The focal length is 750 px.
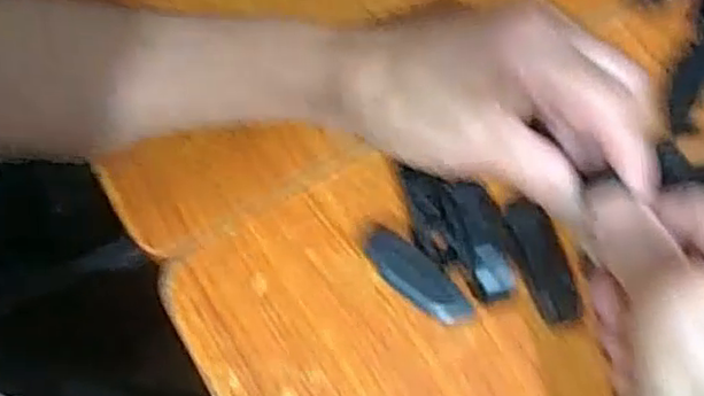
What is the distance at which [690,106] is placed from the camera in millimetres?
364

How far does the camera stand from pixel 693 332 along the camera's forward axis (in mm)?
240

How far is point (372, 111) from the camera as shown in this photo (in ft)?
1.002

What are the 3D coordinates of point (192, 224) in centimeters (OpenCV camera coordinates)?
(-7.4, 1.2, 34.2)

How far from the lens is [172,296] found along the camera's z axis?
33.0cm

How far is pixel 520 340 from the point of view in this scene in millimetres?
322

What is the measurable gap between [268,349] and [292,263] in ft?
0.129

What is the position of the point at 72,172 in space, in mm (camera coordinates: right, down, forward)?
(-331, -30, 873)

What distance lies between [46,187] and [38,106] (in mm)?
602

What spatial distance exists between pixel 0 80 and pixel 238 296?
0.448ft

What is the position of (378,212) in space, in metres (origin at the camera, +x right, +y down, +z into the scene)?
(0.012, 0.007, 0.343)

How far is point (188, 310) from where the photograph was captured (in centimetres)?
32.7

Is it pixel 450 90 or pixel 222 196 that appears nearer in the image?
pixel 450 90

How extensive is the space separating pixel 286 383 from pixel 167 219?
0.307 ft

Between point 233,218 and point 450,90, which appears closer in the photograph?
point 450,90

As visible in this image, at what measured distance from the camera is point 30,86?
31.3cm

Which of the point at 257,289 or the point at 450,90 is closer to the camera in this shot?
the point at 450,90

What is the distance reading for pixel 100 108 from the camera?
32.1 centimetres

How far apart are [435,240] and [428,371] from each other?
5.7 cm

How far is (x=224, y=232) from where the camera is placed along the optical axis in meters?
0.339

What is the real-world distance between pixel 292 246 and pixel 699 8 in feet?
0.758
